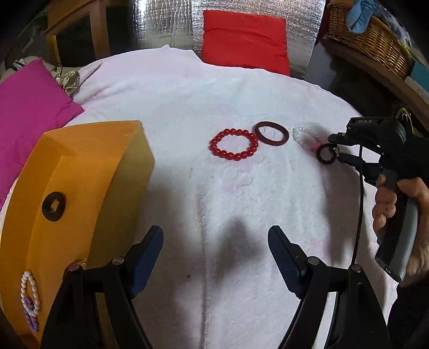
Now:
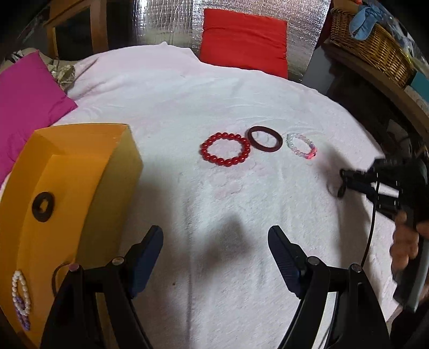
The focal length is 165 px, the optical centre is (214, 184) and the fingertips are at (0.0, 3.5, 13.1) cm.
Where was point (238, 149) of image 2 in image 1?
[246, 144]
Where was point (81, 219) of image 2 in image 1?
[92, 217]
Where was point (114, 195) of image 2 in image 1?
[128, 191]
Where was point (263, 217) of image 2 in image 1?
[274, 208]
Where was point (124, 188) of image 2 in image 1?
[136, 185]
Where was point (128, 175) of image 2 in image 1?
[140, 172]
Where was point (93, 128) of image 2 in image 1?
[103, 127]
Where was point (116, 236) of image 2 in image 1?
[128, 235]
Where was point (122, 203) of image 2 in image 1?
[134, 201]
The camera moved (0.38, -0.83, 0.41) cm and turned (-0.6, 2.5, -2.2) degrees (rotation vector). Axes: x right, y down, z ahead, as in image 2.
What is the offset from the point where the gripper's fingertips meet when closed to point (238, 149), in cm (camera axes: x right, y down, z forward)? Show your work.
Same point in image 1: (246, 144)
Lens distortion: small
Without the rotation = (246, 144) rotated by (0.6, -2.5, 2.2) degrees = (240, 144)
Shift in y = 144 - 149 = -5 px, too small to triangulate
Estimated depth: about 21.6 cm
Right of the camera = (x - centre x) * depth / focal length = (238 - 214) * 21.6 / 165 = 3.1 cm
Down from the camera = (y - centre y) * depth / focal length = (149 - 184) * 21.6 / 165 = -4.6 cm
From the fingertips = (right, down, depth) - fingertips = (3.1, -4.6, 21.6) - (0.0, 3.5, 13.1) = (3.1, -8.1, 8.5) cm
Is that point where the fingertips would close? no
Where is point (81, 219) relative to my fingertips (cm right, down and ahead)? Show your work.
Same point in image 1: (92, 217)
Lens distortion: too large to triangulate
Estimated depth: about 13.5 cm
Right of the camera: about -14.7 cm
Down from the camera: about 3.9 cm
From the fingertips = (right, down, depth) - fingertips = (-14.7, 3.9, 13.5) - (0.0, 3.5, 13.1) = (-14.7, 0.4, 0.4) cm
Is that point where the fingertips would close? no
